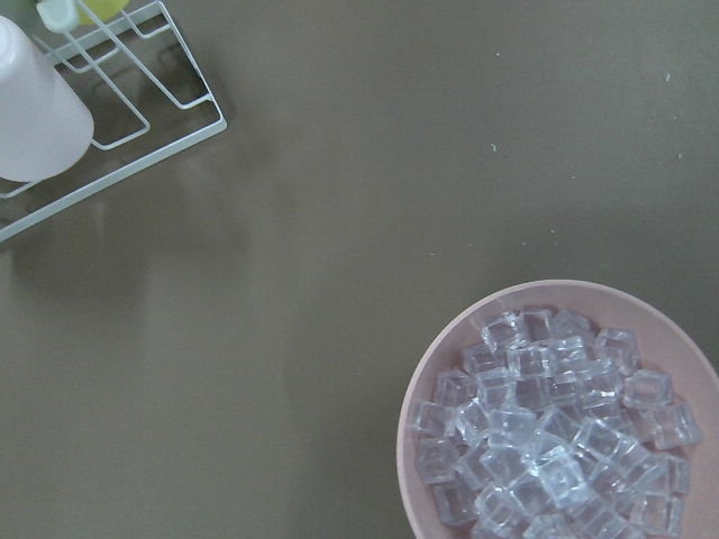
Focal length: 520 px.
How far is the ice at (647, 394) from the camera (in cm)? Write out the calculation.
True size: about 2.5 cm
Endpoints: (647, 371), (647, 409)
Size in pixels = 409 - 371 = 38 px
Distance from the camera = focal length * true size / size in pixels = 520 * 2.5 / 38 = 34.2 cm
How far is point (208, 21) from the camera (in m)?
0.46
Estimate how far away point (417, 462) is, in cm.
34.5
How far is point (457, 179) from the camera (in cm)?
43.3
